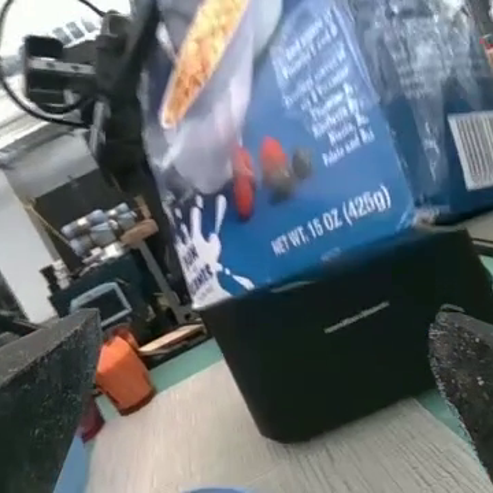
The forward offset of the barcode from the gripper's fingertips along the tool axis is 52 millimeters.
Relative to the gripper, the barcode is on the right.
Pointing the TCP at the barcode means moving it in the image up.
